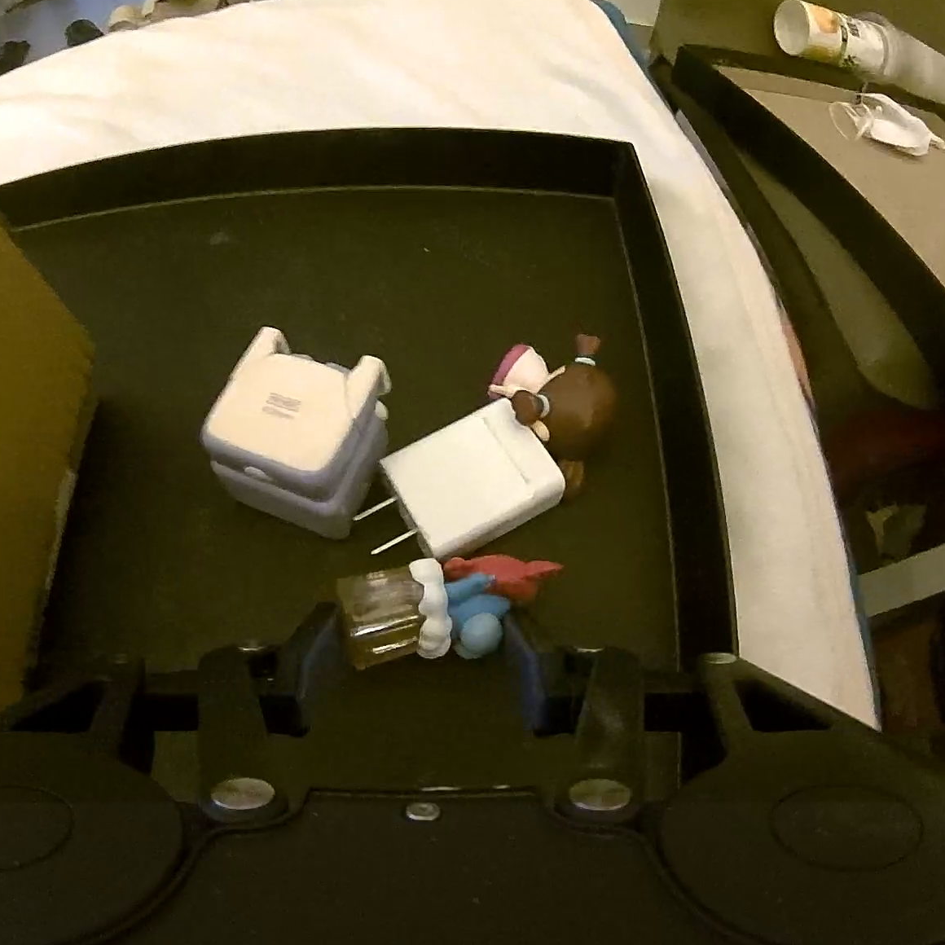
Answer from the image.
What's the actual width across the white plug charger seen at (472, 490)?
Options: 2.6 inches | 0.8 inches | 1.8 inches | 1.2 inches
1.8 inches
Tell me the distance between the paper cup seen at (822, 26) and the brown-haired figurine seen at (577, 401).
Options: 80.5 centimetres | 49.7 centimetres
49.7 centimetres
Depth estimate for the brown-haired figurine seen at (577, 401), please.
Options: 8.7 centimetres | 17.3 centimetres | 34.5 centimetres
17.3 centimetres
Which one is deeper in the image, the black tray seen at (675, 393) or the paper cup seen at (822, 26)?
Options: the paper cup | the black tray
the paper cup
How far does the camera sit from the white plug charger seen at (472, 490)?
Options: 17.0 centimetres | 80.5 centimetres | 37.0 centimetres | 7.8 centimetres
17.0 centimetres
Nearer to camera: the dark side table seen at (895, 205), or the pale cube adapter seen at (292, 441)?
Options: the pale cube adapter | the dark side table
the pale cube adapter
